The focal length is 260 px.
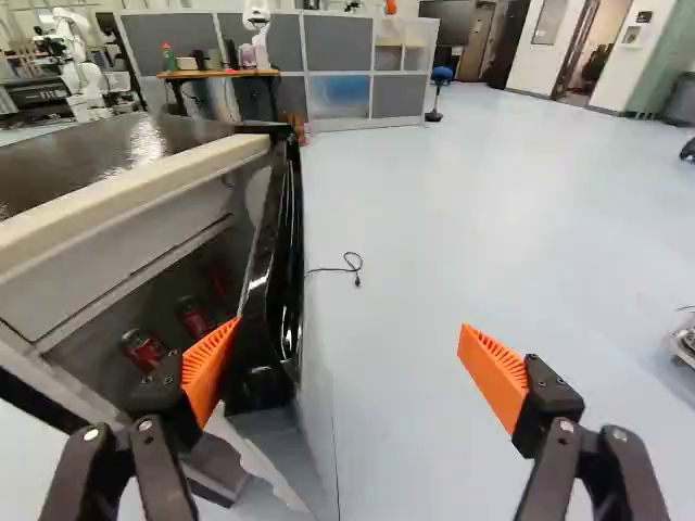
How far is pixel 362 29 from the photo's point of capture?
2953 millimetres

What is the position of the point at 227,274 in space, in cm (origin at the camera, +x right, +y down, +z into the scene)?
(-34.8, 0.1, 67.5)

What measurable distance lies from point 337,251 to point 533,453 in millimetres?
1447

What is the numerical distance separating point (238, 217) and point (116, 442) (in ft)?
1.665

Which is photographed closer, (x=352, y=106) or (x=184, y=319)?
(x=184, y=319)

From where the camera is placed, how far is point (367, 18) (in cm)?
290.8

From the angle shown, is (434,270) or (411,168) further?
(411,168)

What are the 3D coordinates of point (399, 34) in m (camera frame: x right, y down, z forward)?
(0.482, -2.960, 3.115)

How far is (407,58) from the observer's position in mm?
3322

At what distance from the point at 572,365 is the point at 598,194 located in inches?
79.95

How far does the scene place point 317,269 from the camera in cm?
139.1

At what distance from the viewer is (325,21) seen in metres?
2.773

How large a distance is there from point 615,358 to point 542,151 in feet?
9.693

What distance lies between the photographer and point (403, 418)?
838mm

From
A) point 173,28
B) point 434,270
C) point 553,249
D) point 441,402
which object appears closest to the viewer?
point 441,402

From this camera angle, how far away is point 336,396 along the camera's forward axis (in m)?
0.879

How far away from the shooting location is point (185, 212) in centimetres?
42.5

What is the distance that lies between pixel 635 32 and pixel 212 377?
25.156ft

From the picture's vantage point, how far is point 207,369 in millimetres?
126

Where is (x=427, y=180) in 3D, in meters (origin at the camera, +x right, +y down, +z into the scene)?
(0.615, -0.845, 2.343)

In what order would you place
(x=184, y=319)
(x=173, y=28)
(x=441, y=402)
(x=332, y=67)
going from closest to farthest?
(x=184, y=319), (x=441, y=402), (x=173, y=28), (x=332, y=67)

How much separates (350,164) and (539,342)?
2.242m
